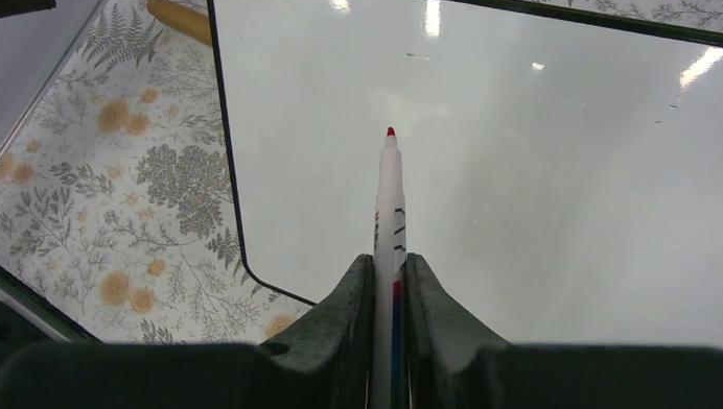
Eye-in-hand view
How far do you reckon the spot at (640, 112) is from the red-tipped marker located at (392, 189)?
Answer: 167 mm
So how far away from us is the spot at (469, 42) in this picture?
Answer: 255 mm
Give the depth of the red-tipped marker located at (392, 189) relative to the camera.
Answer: 152 mm
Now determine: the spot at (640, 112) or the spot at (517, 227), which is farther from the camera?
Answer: the spot at (517, 227)
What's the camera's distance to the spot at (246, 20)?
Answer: 317 mm
